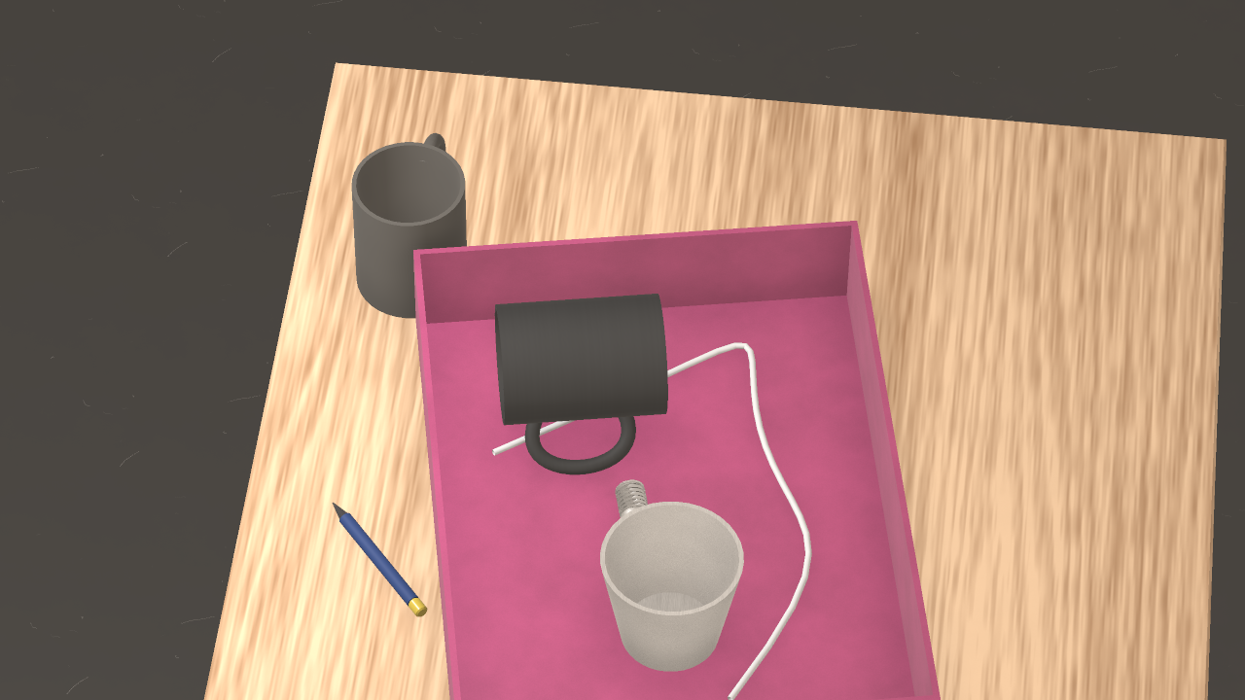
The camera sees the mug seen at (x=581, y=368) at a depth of 302 centimetres.
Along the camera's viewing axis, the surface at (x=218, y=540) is 379 centimetres out.
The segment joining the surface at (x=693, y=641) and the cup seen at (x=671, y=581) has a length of 7 centimetres.
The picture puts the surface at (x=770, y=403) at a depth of 311 centimetres.
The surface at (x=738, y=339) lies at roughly 314 centimetres from the camera.
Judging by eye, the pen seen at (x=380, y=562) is 301 centimetres from the camera.
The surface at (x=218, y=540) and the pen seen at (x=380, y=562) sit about 80 centimetres from each other.
